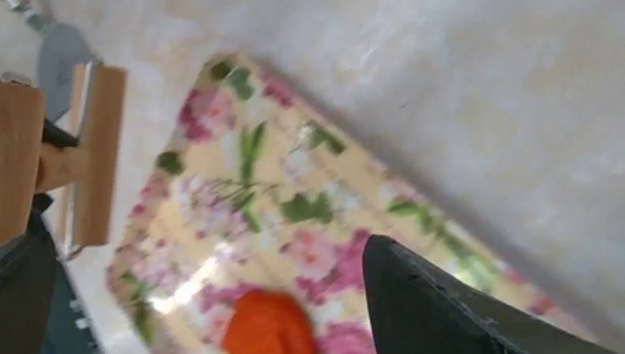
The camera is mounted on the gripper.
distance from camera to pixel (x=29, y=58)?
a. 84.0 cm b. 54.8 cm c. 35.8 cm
b
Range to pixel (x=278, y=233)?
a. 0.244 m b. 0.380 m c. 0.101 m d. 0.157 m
b
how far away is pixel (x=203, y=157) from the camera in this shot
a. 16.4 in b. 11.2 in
a
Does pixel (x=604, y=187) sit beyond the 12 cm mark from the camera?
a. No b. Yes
b
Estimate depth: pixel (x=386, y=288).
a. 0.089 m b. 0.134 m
b
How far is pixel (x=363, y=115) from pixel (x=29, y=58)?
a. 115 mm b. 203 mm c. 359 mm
c
